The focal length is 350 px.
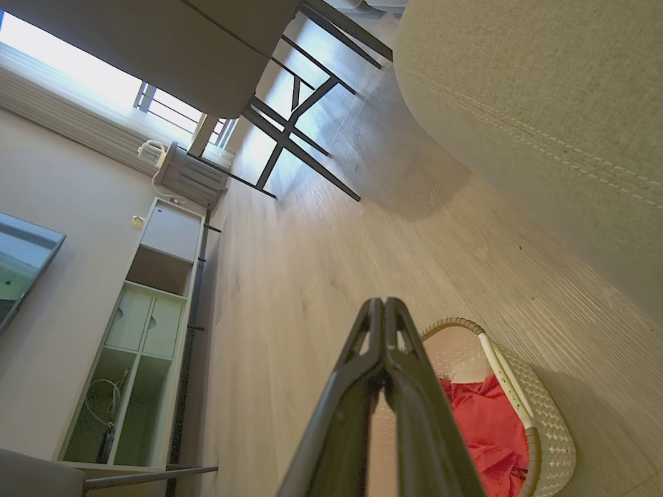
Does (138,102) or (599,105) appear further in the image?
(138,102)

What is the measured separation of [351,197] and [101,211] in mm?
2258

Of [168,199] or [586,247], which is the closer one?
[586,247]

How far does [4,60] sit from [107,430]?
2.847 metres

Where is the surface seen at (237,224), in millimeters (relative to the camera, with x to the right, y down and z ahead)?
(-633, -169, 2510)

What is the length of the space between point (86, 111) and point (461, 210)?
3.273 metres

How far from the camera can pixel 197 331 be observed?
92.64 inches

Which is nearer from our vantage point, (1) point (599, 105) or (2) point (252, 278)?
(1) point (599, 105)

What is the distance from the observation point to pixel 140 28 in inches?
30.04

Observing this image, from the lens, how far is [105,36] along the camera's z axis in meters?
0.758

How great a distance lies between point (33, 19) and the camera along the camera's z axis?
711 millimetres

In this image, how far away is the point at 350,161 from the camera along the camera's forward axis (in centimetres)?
127.9

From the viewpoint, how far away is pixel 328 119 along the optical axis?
1.645 meters

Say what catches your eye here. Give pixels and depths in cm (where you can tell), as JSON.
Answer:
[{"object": "cabinet", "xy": [139, 338], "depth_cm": 176.8}, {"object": "basket", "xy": [554, 430]}]

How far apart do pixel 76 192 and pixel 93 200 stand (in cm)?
11.8

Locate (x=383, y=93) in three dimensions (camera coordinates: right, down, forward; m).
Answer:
(0.185, -0.550, 1.225)

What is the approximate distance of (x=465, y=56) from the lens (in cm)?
26.6

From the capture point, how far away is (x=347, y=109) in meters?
1.489
